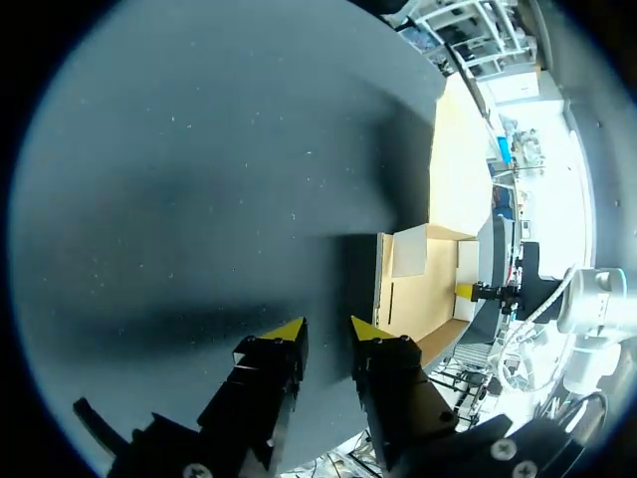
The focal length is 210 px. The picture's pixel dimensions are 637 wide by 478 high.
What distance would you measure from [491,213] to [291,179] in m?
0.711

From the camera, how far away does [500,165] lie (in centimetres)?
269.0

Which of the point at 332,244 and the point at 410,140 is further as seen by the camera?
the point at 410,140

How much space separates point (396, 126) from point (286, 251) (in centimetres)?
19.8

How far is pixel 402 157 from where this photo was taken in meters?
0.214

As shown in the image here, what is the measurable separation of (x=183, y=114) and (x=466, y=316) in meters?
0.440

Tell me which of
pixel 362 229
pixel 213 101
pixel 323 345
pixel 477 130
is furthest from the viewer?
pixel 477 130

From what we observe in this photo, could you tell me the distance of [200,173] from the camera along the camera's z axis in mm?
103

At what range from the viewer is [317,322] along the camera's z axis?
0.496 feet

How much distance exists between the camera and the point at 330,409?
0.160 meters

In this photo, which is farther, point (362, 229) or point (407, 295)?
point (407, 295)

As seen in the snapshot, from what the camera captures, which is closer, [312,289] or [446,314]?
[312,289]

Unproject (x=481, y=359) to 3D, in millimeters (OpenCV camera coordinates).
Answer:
(1344, 995, 1265)

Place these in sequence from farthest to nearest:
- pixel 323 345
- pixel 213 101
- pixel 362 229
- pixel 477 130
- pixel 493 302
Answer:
1. pixel 493 302
2. pixel 477 130
3. pixel 362 229
4. pixel 323 345
5. pixel 213 101

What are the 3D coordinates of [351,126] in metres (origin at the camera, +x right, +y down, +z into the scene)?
(0.022, -0.111, 0.171)

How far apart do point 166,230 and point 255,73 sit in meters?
0.135

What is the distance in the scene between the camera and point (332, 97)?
0.158m

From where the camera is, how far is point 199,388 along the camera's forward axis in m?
0.096

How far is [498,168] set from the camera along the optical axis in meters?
2.735

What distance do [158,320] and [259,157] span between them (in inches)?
4.76

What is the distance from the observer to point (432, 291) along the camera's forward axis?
0.257 m

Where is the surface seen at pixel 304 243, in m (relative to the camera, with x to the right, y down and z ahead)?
(-0.017, -0.002, 0.145)

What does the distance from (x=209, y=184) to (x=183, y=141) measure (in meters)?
0.035
